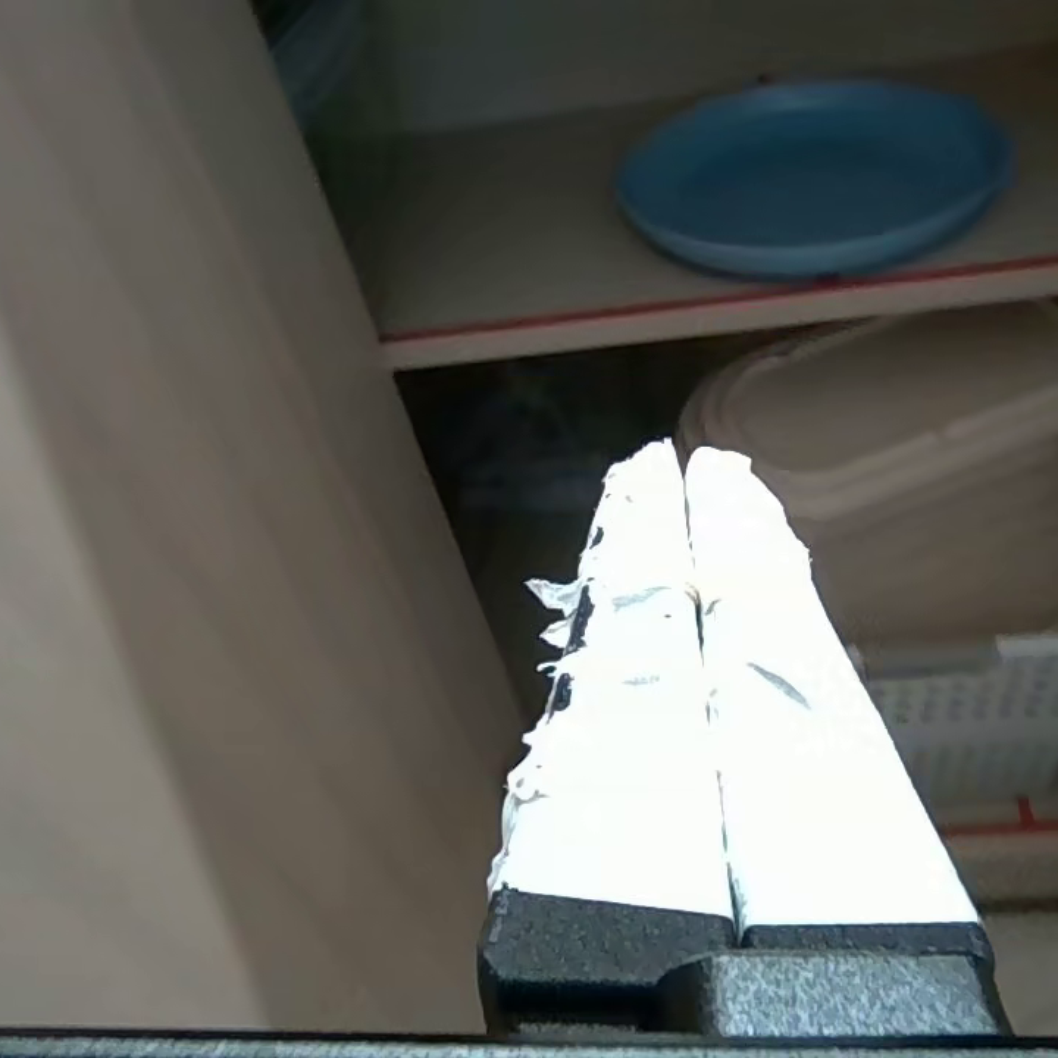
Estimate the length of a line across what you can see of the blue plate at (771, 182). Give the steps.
Actual size ≈ 19.6 cm
Edges: (616, 191), (1009, 169)
Size in the image = √((1009 − 616)² + (191 − 169)²) = 394 px
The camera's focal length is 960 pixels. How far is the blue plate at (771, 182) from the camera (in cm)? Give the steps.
Distance = focal length × actual size / size in the image = 960 × 19.6 / 394 = 47.8 cm
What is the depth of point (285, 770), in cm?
34.2
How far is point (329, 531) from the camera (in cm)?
38.2
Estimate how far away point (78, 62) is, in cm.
25.3
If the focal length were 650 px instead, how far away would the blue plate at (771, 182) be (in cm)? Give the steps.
Distance = focal length × actual size / size in the image = 650 × 19.6 / 394 = 32.3 cm
